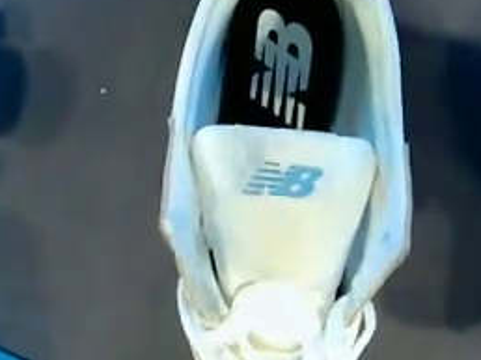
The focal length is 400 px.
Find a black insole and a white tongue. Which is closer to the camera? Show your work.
Black insole: pixel (284, 47), depth ≈ 17.4 cm
White tongue: pixel (284, 193), depth ≈ 13.7 cm
Comparison: 13.7 < 17.4
Closer: white tongue
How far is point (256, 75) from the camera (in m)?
0.178
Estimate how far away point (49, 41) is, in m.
0.225
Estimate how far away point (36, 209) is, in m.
0.264
